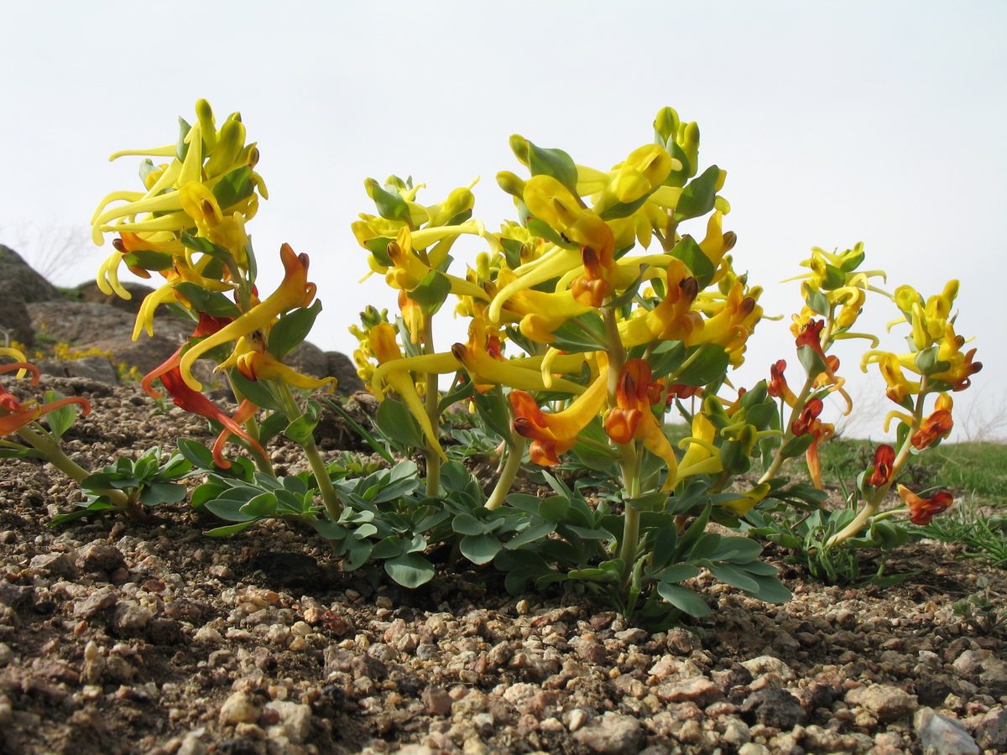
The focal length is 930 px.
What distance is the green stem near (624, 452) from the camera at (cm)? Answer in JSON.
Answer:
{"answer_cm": 22.8}
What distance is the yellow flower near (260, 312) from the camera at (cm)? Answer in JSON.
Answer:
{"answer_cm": 22.8}
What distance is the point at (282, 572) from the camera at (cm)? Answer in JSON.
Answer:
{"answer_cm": 26.2}
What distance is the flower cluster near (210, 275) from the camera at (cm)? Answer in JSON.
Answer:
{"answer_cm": 23.9}
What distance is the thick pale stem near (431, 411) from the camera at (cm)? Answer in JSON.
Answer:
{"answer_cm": 26.7}
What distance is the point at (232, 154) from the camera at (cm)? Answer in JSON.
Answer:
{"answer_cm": 23.6}
